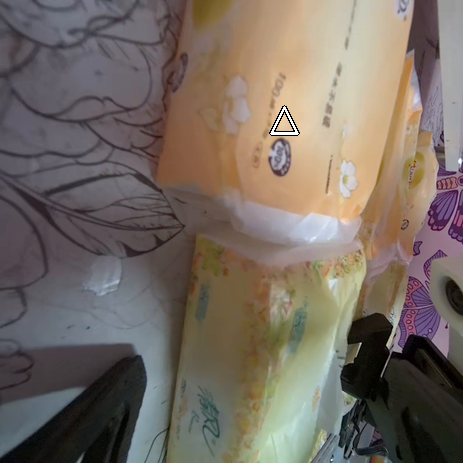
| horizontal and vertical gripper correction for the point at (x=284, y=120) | Right by 5 mm, up by 80 mm. |
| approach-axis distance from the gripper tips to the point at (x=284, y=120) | 17 mm. |
